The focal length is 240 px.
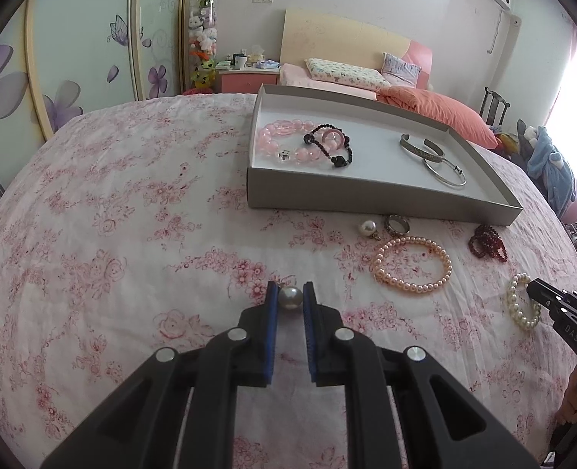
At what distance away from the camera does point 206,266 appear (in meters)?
0.135

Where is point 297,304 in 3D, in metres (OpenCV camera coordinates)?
(0.005, 0.038, 0.123)

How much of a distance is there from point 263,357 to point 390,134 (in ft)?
1.061

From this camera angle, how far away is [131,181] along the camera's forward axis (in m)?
0.174

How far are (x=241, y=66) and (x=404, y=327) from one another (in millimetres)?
1976

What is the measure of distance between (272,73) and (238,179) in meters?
1.763

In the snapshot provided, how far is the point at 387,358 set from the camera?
0.215ft

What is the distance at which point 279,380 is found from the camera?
0.328ft

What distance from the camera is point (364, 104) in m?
0.294

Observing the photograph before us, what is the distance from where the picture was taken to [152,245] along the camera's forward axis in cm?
13.8

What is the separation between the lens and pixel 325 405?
0.093 meters

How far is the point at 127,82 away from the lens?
2.889 ft

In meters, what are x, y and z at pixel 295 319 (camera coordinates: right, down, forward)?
(0.004, 0.046, 0.122)

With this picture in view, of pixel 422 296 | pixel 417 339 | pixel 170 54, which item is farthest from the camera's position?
pixel 170 54

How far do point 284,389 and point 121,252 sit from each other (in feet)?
0.437

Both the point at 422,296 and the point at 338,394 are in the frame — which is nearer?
the point at 338,394

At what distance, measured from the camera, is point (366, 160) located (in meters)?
0.231

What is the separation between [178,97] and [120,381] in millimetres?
398

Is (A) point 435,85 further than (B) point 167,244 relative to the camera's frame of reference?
Yes

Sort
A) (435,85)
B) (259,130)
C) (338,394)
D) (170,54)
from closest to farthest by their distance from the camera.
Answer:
(338,394), (259,130), (170,54), (435,85)

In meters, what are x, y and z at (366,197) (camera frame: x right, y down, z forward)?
(0.056, -0.027, 0.163)

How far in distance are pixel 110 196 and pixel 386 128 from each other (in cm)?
35.4

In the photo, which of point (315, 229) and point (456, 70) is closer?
point (315, 229)
